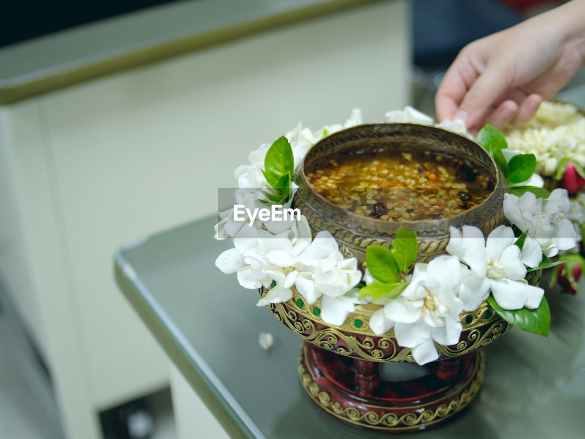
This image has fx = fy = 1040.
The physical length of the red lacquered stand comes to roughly 5.5 inches.
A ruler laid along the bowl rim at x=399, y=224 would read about 6.0 inches.
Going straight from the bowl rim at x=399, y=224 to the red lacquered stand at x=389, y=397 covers 6.4 inches.
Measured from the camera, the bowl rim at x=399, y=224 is 29.6 inches away.
